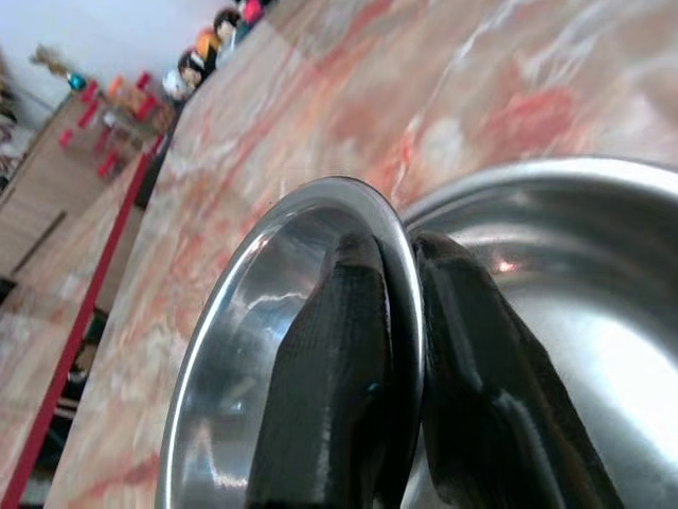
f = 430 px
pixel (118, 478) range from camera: 13.1 inches
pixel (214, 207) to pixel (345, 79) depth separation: 3.2 inches
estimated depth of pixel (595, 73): 7.8 inches
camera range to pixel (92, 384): 18.7 inches
